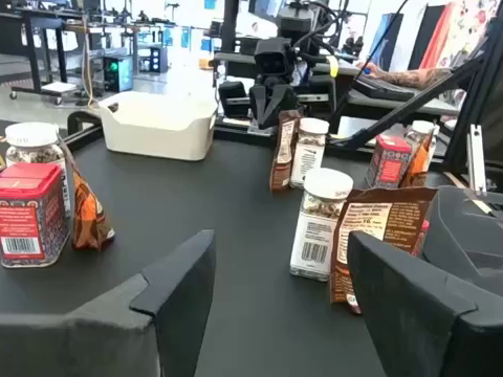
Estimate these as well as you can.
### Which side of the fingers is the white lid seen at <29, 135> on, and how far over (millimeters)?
Left: 234 millimeters.

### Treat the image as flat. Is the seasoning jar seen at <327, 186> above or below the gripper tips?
Above.

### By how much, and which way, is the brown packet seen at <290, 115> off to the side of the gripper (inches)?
Right: 2.0 inches.

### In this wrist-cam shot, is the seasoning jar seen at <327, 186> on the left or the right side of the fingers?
Right.

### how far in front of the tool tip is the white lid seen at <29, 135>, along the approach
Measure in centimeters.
Approximately 24.3 centimeters.

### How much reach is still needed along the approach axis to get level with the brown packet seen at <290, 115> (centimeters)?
Approximately 42.6 centimeters.

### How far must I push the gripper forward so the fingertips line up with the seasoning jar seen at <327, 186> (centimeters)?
Approximately 19.5 centimeters.

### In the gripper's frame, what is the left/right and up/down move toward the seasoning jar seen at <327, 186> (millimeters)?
Right: 59 millimeters / down: 46 millimeters.

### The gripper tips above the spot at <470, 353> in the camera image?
Yes.

